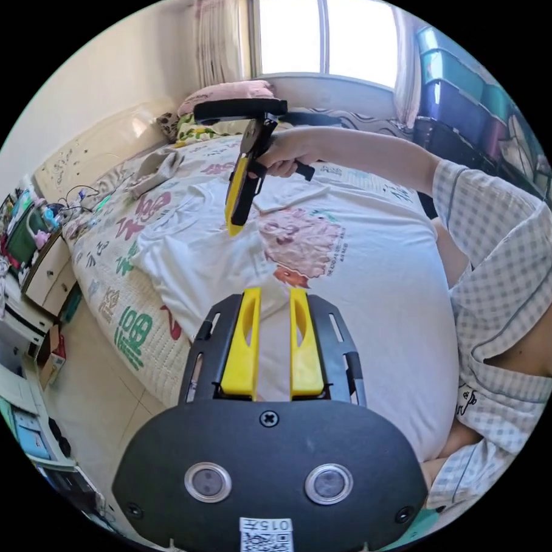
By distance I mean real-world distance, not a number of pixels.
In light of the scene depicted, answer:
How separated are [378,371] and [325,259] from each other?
0.185m

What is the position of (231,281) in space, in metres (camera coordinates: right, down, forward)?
(-0.068, 0.008, 0.258)

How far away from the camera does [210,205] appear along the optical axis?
0.377m

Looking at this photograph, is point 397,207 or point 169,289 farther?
point 397,207

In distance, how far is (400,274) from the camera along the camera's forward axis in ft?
0.818

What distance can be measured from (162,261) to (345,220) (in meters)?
0.381

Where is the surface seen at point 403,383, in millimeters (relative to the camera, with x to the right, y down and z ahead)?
(159, 131, 148)

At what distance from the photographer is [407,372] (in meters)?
0.156

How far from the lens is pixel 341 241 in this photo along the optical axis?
0.980 feet

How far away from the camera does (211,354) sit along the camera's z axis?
2.76 inches

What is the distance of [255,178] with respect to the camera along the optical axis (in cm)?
19.5

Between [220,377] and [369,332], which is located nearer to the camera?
[220,377]

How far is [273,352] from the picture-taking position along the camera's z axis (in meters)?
0.193

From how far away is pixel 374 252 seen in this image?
281 millimetres

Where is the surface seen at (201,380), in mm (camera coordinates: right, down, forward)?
(-31, 43, 58)

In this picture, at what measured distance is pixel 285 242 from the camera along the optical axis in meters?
0.299

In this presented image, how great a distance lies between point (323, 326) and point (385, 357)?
0.534ft

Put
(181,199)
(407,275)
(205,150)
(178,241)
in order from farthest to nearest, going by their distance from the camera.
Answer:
1. (205,150)
2. (181,199)
3. (178,241)
4. (407,275)

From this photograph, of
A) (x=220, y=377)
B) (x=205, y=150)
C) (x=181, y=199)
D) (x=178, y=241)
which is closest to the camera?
(x=220, y=377)

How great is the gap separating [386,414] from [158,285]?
0.392 metres

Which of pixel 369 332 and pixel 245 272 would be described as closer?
pixel 369 332

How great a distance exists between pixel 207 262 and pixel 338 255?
226 millimetres

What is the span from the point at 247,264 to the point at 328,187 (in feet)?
1.001
